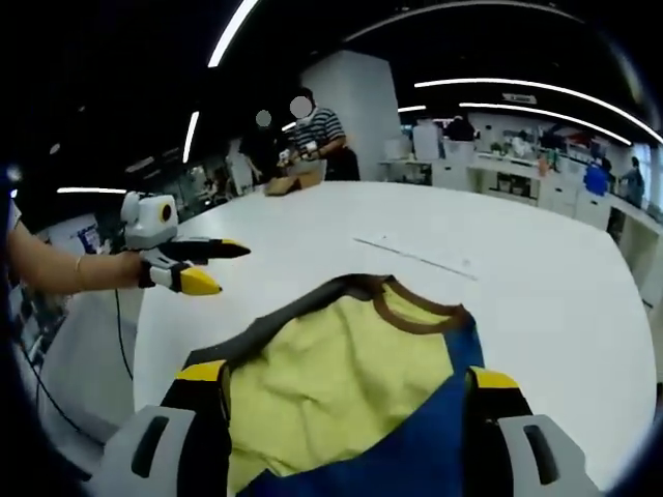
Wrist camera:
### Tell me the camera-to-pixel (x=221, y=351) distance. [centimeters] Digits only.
24.9

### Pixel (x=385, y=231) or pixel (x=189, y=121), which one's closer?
pixel (x=385, y=231)

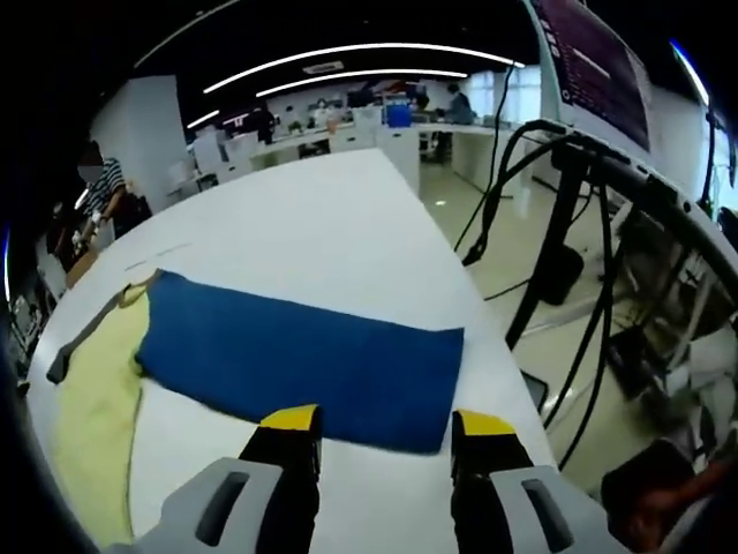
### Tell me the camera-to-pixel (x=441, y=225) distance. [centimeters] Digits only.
192.9

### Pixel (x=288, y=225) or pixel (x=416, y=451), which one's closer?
pixel (x=416, y=451)

